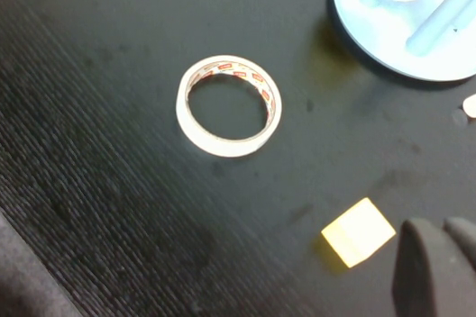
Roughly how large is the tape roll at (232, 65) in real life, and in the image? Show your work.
True size ≈ 9.1 cm
Endpoints: (178, 95), (279, 117)
Size in pixels = √((279 - 178)² + (117 - 95)²) = 103 px
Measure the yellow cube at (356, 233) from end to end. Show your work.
True size ≈ 4.8 cm
Endpoints: (335, 251), (382, 214)
Size in pixels = √((382 - 335)² + (251 - 214)²) = 60 px
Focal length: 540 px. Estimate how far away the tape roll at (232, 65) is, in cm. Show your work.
Distance from the camera = focal length · true size / size in pixels = 540 · 9.1 / 103 = 47.7 cm
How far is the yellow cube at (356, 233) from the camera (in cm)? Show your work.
Distance from the camera = focal length · true size / size in pixels = 540 · 4.8 / 60 = 43.2 cm
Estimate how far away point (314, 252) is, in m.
0.445
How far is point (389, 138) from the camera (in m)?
0.515
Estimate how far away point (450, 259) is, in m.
0.093
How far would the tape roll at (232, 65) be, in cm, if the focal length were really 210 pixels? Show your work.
Distance from the camera = focal length · true size / size in pixels = 210 · 9.1 / 103 = 18.6 cm
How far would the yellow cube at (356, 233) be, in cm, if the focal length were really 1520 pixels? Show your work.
Distance from the camera = focal length · true size / size in pixels = 1520 · 4.8 / 60 = 121.6 cm
